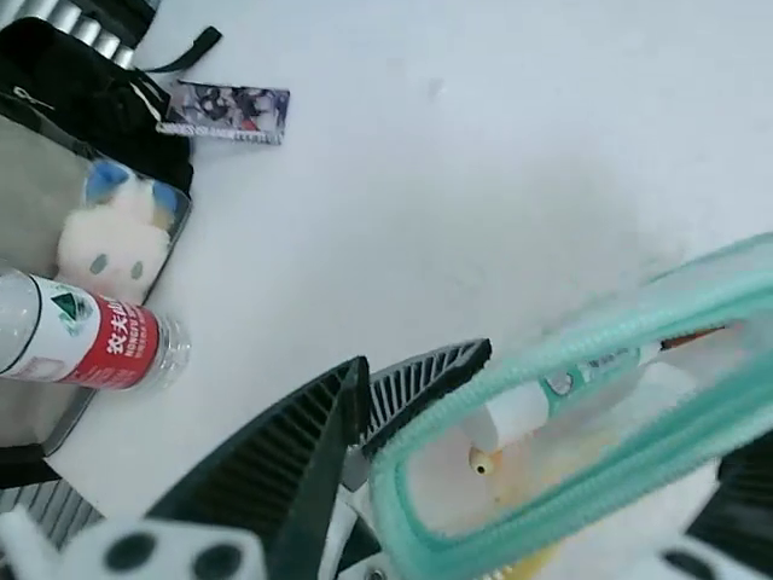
<question>From end to end, how long is the small printed card? (Unit: inches)</question>
<answer>About 3.7 inches</answer>
<question>Tell me which of the black bag and the bottle is more distant from the lens.</question>
<answer>The black bag</answer>
<question>Find the distance between the pen and the camera. (Unit: inches)</question>
<answer>About 6.7 inches</answer>
